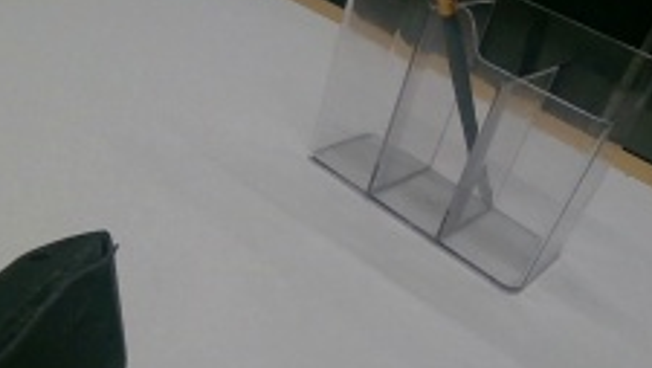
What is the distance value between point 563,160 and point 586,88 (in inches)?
2.40

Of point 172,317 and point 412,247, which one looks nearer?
point 172,317

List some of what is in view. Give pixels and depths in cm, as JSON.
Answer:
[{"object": "organizer", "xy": [485, 143], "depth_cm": 25.5}, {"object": "thin brush", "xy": [441, 4], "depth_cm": 25.2}]

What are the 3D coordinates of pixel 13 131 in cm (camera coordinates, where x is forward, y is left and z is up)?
(28.2, 13.6, 2.3)

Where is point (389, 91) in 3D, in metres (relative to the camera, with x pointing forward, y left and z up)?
(0.282, -0.029, 0.041)

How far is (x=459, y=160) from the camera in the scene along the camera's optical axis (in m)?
0.27

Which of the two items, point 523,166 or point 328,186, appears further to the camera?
point 328,186

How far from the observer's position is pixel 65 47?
362 millimetres

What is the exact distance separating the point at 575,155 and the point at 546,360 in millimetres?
81

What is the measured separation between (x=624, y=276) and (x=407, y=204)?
0.12 metres

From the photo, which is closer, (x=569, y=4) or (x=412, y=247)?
(x=412, y=247)

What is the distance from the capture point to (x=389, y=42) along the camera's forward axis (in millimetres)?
274

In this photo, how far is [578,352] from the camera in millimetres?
248

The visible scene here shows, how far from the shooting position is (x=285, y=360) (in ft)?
0.68

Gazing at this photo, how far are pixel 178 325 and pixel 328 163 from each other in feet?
0.44

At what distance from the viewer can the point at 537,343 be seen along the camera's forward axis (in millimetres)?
247

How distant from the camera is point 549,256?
0.914ft

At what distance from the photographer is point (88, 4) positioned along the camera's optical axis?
42.4 centimetres
